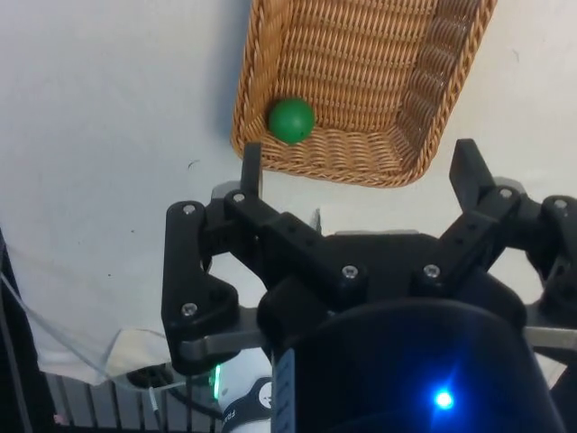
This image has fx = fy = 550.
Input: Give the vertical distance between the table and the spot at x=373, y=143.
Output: 2.1 cm
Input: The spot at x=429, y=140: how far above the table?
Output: 6.7 cm
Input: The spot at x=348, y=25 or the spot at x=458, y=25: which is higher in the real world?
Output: the spot at x=458, y=25
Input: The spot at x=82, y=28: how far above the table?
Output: 0.0 cm
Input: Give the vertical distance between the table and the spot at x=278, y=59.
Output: 1.6 cm
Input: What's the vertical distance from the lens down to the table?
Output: 50.8 cm
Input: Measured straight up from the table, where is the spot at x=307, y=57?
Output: 1.5 cm
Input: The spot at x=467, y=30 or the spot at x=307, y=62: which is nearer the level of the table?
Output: the spot at x=307, y=62
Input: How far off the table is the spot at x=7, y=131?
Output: 0.0 cm
